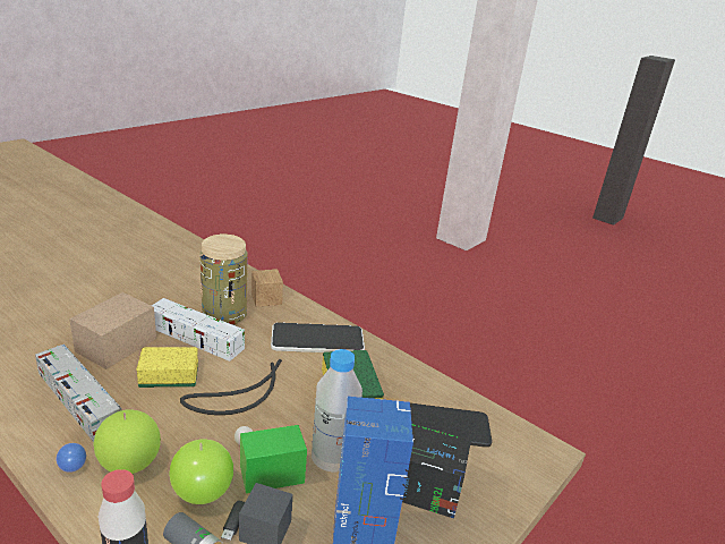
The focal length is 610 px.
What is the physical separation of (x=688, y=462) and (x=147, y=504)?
1.695m

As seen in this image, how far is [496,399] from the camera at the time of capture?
2035mm

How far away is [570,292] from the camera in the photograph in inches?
107.58

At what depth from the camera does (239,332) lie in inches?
39.40

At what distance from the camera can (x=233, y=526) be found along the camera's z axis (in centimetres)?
71.0

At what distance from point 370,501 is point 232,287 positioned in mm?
500

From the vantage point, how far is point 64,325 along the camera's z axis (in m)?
1.034

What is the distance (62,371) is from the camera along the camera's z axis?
875mm

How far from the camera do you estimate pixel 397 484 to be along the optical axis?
2.115ft

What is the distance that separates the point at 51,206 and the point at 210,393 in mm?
820

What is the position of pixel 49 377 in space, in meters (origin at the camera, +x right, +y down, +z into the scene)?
(-0.461, 0.156, 0.881)

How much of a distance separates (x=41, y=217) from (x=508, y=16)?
1.964 m

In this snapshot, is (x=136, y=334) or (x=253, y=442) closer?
(x=253, y=442)

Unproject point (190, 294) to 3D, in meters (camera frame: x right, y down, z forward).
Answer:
(-0.330, 0.043, 1.164)

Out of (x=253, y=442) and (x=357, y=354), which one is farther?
(x=357, y=354)

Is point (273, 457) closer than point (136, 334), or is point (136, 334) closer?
point (273, 457)

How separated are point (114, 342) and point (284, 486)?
36.9 centimetres

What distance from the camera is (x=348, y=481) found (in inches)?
25.35

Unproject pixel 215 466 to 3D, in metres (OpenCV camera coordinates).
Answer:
(-0.174, 0.231, 0.719)

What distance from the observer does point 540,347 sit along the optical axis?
233.2 centimetres

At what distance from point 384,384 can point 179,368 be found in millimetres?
321
